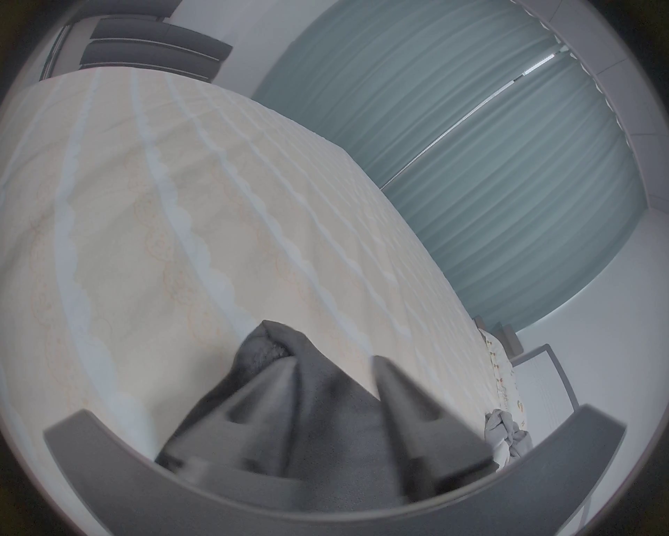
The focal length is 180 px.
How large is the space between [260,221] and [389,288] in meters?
0.202

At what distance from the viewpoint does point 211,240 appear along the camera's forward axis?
0.109 m

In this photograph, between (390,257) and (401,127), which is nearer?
(390,257)

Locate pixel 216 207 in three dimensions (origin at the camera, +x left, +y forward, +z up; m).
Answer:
(0.094, 0.126, 0.049)

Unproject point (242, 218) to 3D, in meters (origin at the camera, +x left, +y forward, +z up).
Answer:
(0.077, 0.140, 0.042)

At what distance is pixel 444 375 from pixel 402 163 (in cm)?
128.7

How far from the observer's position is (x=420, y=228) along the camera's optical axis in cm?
121.8

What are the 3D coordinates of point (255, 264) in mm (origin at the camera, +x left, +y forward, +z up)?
(58, 126, 3)

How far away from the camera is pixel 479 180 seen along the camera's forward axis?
36.69 inches

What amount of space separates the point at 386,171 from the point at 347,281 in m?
1.254

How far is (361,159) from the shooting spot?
3.974ft

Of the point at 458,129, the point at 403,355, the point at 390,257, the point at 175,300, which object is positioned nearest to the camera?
the point at 175,300

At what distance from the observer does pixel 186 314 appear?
7.7 centimetres

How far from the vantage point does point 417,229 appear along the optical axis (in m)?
1.230

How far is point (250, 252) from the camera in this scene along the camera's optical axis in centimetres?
12.9

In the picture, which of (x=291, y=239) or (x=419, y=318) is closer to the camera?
(x=291, y=239)

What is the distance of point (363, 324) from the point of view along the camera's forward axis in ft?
0.581

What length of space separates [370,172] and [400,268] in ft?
3.636

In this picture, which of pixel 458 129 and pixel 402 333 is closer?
pixel 402 333

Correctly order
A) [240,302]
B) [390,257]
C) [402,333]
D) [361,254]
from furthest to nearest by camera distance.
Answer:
[390,257] > [361,254] > [402,333] > [240,302]

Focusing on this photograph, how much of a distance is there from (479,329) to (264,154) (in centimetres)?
153.0

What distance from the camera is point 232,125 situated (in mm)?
219

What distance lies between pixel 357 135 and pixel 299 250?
1389 mm
